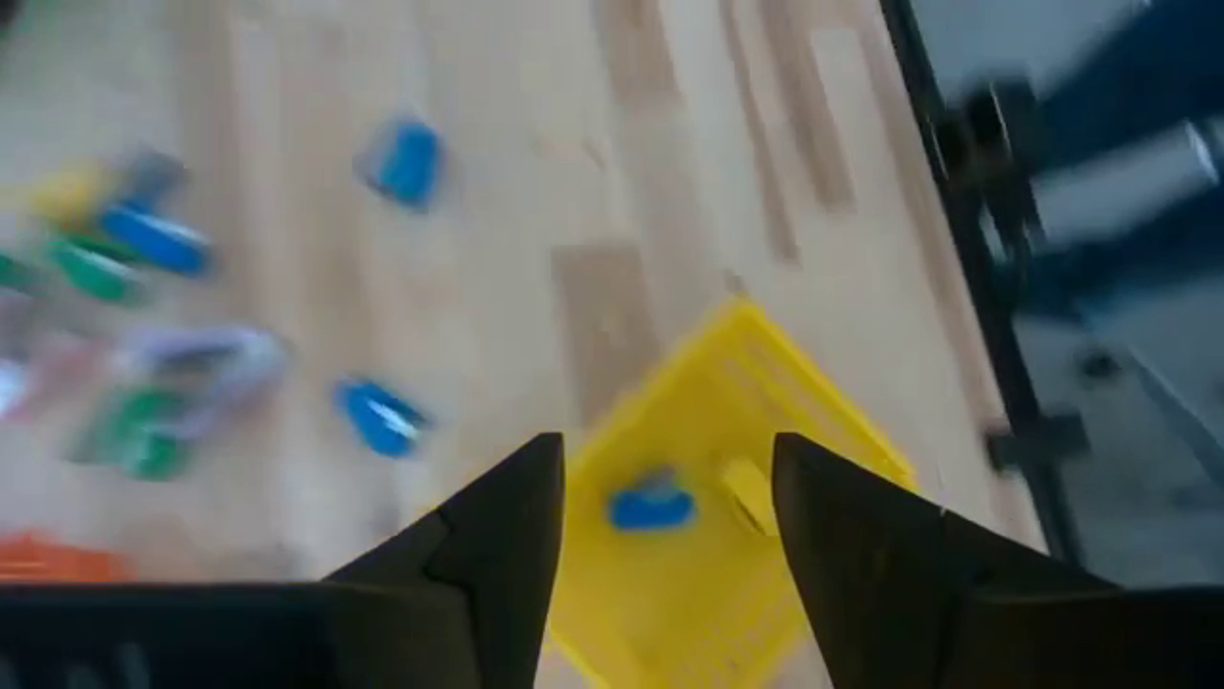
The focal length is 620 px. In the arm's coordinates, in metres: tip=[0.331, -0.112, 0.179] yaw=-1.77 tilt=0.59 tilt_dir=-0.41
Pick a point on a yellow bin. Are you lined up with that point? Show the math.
Yellow bin: at (677, 609)
Going straight down, the gripper lands at: (582, 482)
Offset right in the picture ~ 0.046 m
Offset up in the picture ~ -0.058 m
Picture right, in the arm's axes = (cos(yaw), sin(yaw)) = (cos(-1.77), sin(-1.77)) = (-0.198, -0.980)
Picture up, in the arm's axes = (-sin(yaw), cos(yaw)) = (0.980, -0.198)
Move = offset right * picture right + offset up * picture up = 0.046 * (-0.198, -0.980) + (-0.058) * (0.980, -0.198) = (-0.066, -0.034) m
New position = tip + move = (0.331, -0.112) + (-0.066, -0.034) = (0.265, -0.146) m
Length of the move = sqrt((-0.066)**2 + (-0.034)**2) = 0.074 m
Lined up (within 0.02 m)? 0.074 >= 0.02, so no
